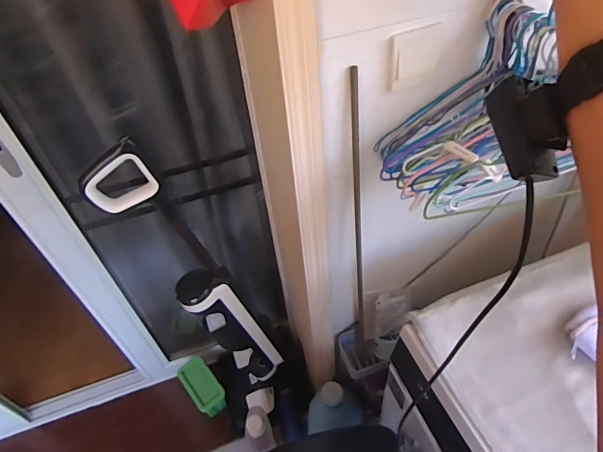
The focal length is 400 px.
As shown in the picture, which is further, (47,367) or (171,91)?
(47,367)

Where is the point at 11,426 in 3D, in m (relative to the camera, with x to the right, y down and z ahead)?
(-0.999, 0.692, 1.368)

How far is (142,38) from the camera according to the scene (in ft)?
2.88

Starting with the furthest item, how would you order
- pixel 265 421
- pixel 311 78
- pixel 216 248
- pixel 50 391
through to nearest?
pixel 50 391, pixel 216 248, pixel 265 421, pixel 311 78

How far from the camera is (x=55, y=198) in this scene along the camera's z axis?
904 mm

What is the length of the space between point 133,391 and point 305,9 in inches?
55.41

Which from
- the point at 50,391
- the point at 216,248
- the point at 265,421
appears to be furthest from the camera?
the point at 50,391

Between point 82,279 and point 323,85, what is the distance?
0.87 m

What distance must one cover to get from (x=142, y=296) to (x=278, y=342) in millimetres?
519

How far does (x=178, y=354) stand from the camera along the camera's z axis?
1.45 meters

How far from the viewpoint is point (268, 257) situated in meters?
1.33

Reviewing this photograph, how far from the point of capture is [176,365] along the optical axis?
4.718 feet

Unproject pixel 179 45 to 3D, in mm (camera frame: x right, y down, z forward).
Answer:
(-270, -398, 881)

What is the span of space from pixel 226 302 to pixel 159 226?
49.4cm

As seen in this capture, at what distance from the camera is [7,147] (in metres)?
0.77

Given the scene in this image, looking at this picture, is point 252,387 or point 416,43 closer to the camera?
point 416,43

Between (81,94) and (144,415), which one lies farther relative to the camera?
(144,415)

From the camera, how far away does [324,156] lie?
0.67 m

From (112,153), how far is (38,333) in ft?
4.62

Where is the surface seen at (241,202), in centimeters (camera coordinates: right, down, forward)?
(-18.2, -7.1, 120.8)

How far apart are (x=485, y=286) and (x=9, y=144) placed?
0.94 meters

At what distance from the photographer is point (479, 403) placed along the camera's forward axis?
1.891 feet

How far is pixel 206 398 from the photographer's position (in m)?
1.26
